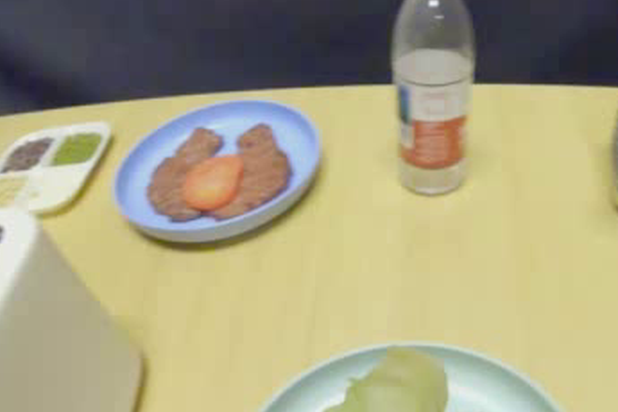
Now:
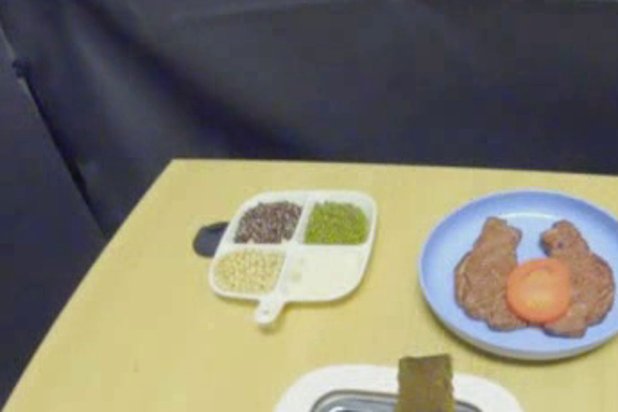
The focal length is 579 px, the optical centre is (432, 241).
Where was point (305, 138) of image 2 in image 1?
[89, 86]
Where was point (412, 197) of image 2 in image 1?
[145, 120]
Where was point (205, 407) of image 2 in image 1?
out of view
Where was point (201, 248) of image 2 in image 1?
out of view
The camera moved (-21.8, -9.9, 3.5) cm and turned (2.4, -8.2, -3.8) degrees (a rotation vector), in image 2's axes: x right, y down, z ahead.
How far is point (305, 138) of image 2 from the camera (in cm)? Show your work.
Same point in image 1: (89, 86)
Lens distortion: too large to triangulate
Depth ≈ 76.7 cm
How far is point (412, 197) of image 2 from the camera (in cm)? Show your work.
Same point in image 1: (145, 120)
Lens distortion: too large to triangulate
Depth ≈ 62.8 cm
